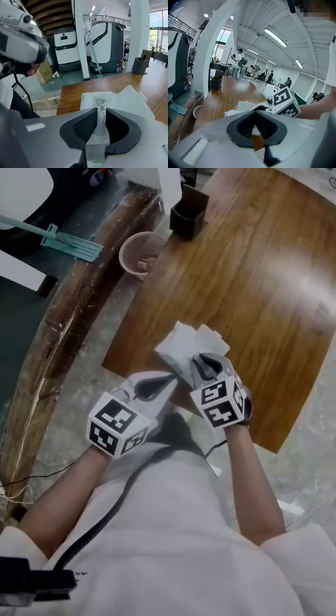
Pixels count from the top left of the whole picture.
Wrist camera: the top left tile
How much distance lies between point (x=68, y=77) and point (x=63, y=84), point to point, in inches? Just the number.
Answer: 9.9
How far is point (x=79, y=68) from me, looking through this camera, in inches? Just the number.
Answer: 63.5
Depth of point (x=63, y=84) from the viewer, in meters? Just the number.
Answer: 1.184
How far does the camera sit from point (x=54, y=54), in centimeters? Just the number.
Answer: 163.9
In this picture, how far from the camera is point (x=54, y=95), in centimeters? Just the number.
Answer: 102.8
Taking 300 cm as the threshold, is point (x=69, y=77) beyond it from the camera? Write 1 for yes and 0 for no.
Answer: 0
